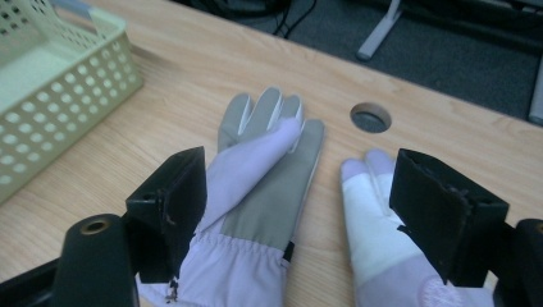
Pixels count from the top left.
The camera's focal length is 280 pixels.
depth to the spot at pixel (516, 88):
121 cm
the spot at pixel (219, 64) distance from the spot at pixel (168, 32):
11 cm
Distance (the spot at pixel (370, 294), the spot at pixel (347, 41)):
142 cm
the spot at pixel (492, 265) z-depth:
7 cm
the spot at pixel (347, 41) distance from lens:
141 cm
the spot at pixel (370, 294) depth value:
20 cm
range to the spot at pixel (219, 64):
39 cm
